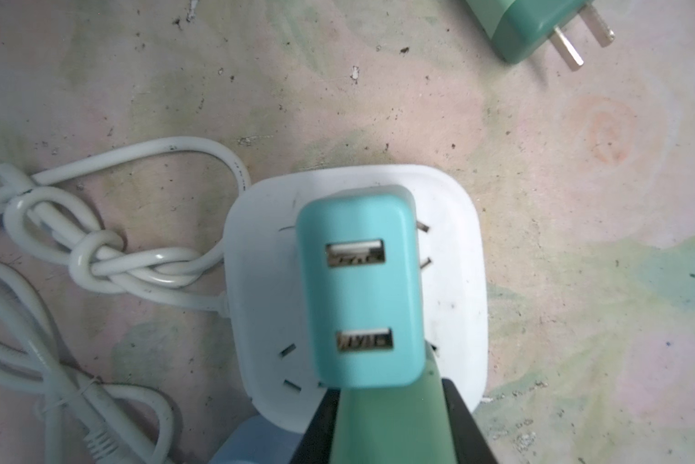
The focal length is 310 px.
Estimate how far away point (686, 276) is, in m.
0.130
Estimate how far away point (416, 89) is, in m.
0.130
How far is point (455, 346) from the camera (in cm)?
11.0
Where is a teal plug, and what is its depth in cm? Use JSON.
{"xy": [354, 229], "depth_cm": 6.4}
